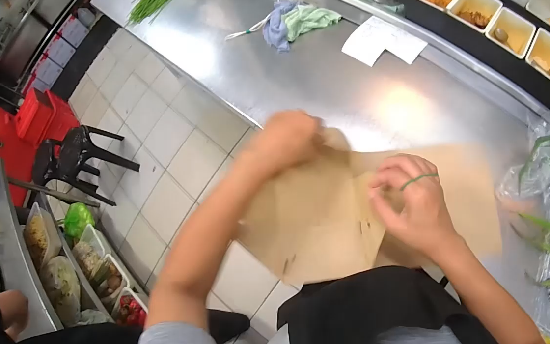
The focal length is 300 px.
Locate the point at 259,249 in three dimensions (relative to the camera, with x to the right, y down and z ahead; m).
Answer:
(-0.026, 0.117, 0.453)

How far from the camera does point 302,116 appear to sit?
0.387 metres

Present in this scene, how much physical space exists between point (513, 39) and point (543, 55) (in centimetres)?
8.1

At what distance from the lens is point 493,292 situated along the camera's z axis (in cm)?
25.8

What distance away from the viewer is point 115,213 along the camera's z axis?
182.4cm

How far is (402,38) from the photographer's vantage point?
1.833ft

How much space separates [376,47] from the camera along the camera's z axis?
565mm

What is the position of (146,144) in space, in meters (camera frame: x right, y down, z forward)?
(-0.879, -0.182, 1.900)

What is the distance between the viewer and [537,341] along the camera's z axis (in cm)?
21.9

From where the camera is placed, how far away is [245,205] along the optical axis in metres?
0.361

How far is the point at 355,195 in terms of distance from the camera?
0.409m

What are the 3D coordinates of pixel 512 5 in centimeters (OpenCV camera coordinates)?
(48.0, -38.0, 42.3)

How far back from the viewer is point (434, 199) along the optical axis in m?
0.292
